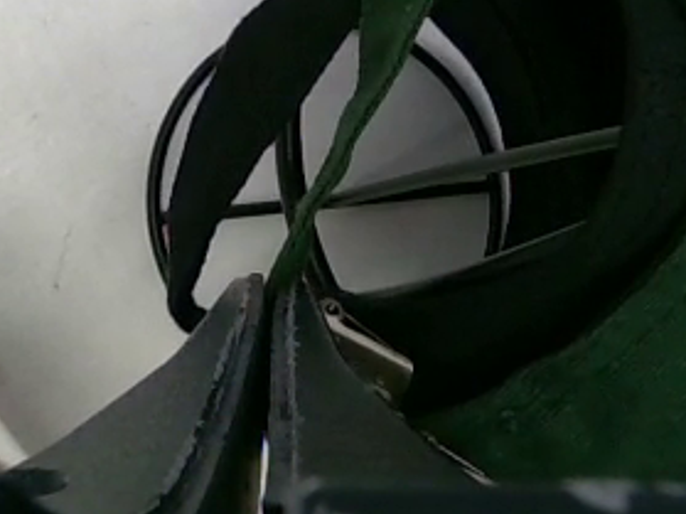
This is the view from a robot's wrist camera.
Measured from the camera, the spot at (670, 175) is 0.145 m away.
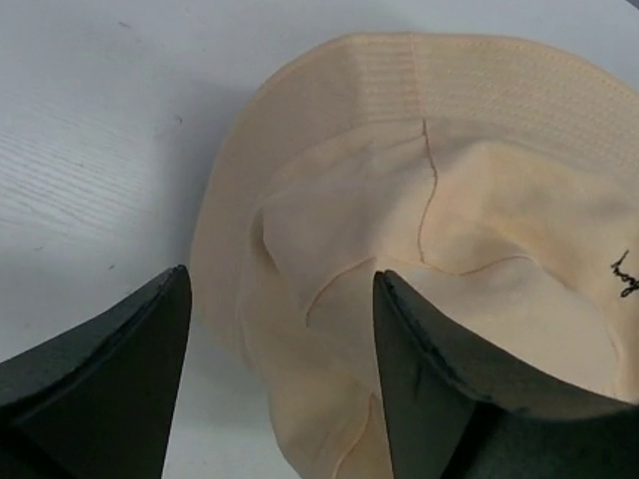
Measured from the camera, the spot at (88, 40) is 0.370 m away.
